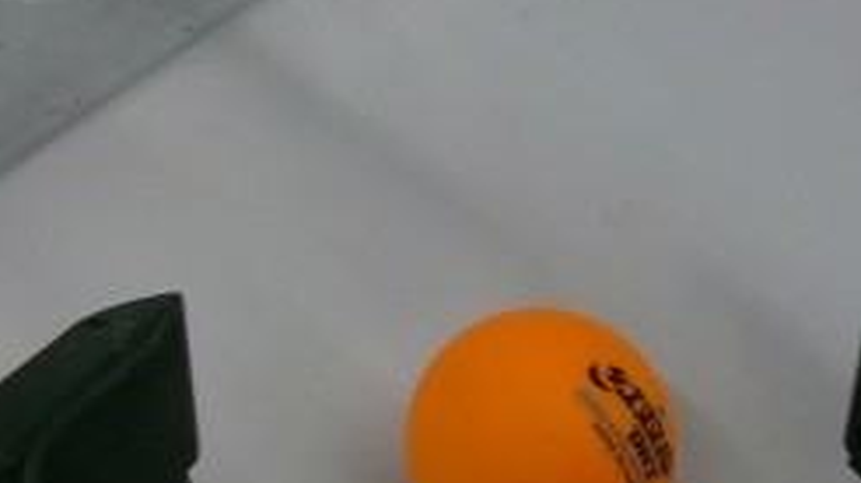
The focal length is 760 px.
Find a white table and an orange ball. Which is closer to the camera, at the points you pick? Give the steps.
White table: at (803, 127), depth ≈ 16.7 cm
Orange ball: at (540, 446), depth ≈ 9.6 cm
Compare the depths: 9.6 < 16.7
Answer: orange ball
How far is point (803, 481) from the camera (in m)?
0.13
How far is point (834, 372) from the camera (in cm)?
13.7
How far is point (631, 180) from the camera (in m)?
0.16
